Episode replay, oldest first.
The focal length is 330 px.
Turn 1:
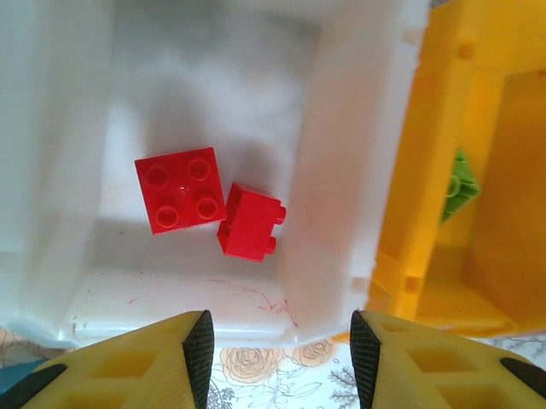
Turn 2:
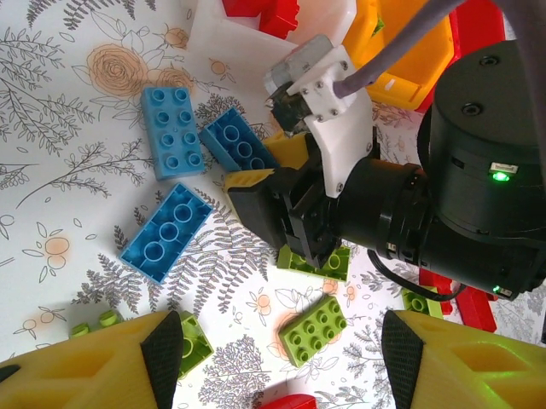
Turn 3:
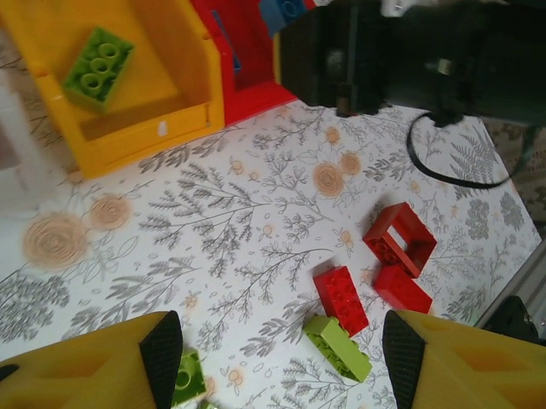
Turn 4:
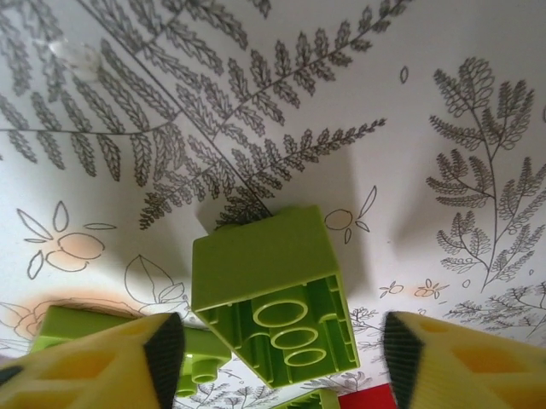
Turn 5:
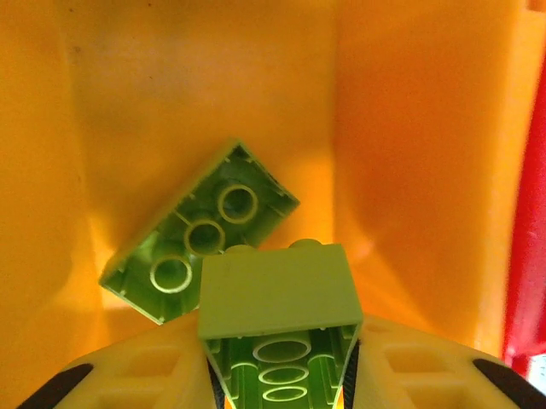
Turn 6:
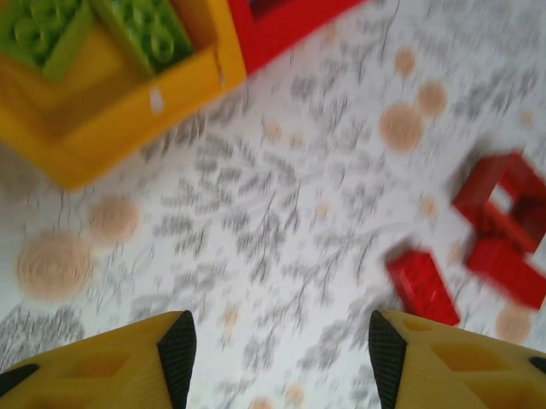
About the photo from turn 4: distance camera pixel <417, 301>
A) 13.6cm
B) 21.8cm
A
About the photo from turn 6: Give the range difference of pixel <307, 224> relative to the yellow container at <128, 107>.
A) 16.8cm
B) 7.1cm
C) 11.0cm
B
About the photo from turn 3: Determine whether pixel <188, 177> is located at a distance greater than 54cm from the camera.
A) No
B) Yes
A
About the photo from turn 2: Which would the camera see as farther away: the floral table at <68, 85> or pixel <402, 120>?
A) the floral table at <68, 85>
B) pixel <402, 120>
B
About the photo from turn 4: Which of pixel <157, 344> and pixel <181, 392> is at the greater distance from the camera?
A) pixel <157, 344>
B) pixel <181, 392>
B
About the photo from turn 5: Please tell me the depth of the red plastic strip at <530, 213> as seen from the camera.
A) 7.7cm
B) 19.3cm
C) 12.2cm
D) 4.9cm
A
